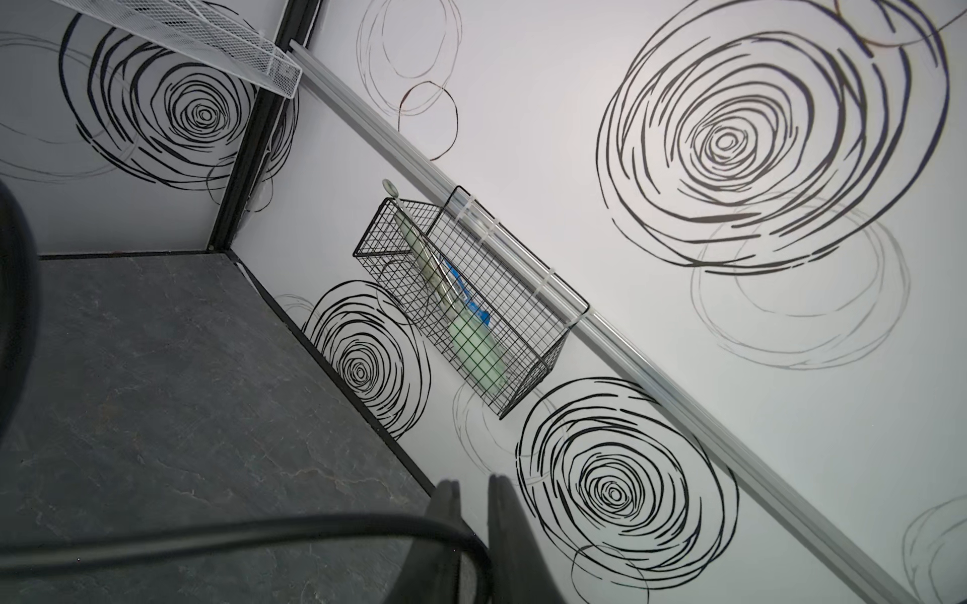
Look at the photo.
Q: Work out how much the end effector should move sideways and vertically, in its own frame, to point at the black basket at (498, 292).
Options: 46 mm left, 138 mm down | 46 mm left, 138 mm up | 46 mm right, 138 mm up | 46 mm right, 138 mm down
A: 46 mm right, 138 mm down
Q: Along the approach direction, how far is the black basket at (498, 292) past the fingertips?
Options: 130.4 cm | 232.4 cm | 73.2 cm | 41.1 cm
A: 41.1 cm
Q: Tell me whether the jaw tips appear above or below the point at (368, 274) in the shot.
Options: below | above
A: below
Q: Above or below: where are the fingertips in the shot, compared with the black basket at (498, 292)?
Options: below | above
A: below
